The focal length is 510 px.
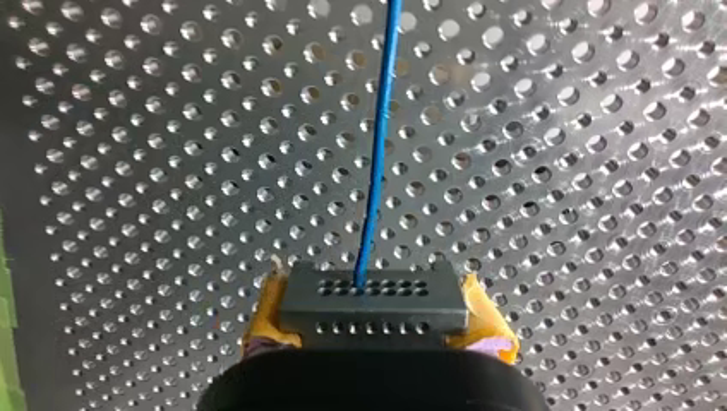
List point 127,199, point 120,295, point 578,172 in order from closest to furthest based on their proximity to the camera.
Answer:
point 578,172, point 127,199, point 120,295

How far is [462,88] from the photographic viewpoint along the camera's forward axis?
0.245 meters

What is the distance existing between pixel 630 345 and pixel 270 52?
25.8 cm

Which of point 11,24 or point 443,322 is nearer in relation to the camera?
point 443,322

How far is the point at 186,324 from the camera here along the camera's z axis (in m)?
0.338

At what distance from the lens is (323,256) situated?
0.981 feet

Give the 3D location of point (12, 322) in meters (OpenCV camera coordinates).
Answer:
(-0.244, 0.071, 0.357)

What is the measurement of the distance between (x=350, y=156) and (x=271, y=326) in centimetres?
16.1

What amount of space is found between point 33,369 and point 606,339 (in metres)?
0.392

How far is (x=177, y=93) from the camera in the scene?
0.266 metres

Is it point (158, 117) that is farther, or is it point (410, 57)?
point (158, 117)

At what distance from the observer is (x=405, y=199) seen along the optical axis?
0.275 meters

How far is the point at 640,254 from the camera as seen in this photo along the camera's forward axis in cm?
27.4

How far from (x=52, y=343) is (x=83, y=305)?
0.049 metres

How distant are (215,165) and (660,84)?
222 mm

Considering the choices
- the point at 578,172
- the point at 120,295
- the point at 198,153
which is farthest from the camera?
the point at 120,295

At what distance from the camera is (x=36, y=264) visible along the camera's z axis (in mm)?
329

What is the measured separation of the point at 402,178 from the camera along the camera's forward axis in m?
0.270

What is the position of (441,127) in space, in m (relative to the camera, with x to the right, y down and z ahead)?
(0.037, -0.046, 0.255)

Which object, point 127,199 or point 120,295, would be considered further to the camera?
point 120,295

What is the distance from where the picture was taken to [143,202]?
0.297 metres

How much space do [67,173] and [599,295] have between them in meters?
0.307

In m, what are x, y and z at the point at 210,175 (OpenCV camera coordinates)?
(-0.085, -0.024, 0.283)
